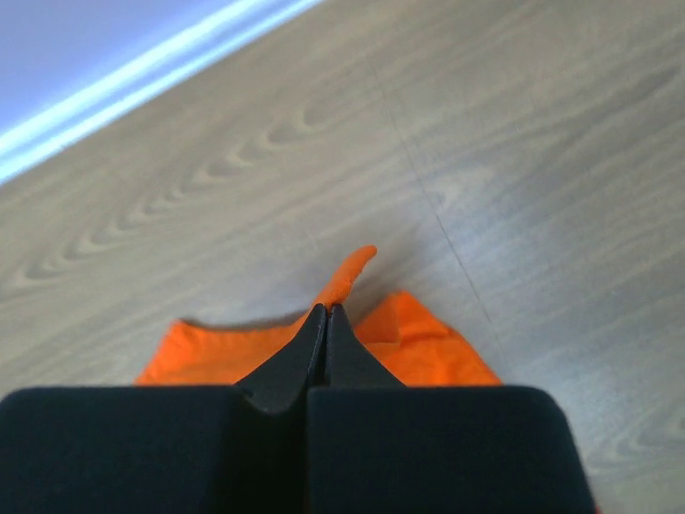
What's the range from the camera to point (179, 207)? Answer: 0.251 m.
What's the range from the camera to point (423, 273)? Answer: 0.232 m.
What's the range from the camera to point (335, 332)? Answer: 0.116 m.
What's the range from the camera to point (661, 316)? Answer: 0.216 m.
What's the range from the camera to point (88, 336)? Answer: 0.257 m.
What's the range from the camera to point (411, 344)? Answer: 0.227 m.
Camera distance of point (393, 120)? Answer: 0.235 m.
